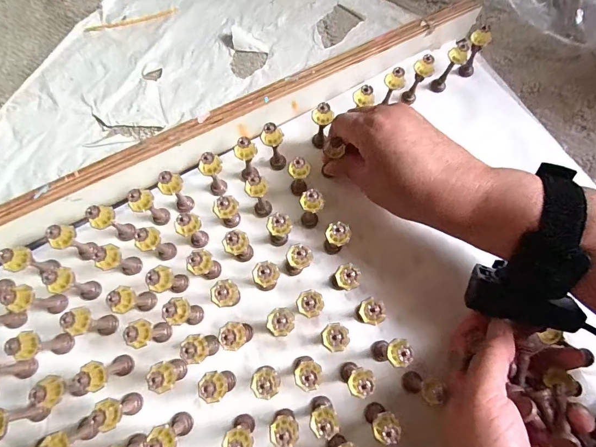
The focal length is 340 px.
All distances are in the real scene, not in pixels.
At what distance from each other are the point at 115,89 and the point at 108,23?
9.1 centimetres

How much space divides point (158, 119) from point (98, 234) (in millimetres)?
128

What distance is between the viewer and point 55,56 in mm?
374

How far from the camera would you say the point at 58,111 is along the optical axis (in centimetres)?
35.2

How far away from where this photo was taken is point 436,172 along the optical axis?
22.4cm

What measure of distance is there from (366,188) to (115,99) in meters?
0.276

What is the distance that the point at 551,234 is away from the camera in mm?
193

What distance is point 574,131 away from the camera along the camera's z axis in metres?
0.352

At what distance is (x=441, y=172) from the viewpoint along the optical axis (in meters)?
0.224

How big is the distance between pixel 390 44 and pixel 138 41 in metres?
0.268

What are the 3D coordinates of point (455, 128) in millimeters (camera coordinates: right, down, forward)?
(161, -97, 344)

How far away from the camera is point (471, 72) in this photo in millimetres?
355

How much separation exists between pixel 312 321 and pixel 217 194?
0.140m

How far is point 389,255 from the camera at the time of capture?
0.297 m

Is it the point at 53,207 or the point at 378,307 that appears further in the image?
the point at 53,207

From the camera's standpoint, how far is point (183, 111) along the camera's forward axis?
0.355 metres

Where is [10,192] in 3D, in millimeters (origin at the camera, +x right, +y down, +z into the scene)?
(-264, -29, 324)

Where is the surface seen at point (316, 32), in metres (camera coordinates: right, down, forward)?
(0.022, -0.216, 0.387)

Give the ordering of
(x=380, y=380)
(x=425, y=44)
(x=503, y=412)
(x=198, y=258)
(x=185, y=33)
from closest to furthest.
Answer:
(x=503, y=412)
(x=198, y=258)
(x=380, y=380)
(x=425, y=44)
(x=185, y=33)

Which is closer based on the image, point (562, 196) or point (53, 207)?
point (562, 196)

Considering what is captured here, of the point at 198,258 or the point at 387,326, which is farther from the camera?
the point at 387,326

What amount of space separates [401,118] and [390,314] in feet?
0.518

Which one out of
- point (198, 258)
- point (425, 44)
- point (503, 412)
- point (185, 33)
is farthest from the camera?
point (185, 33)
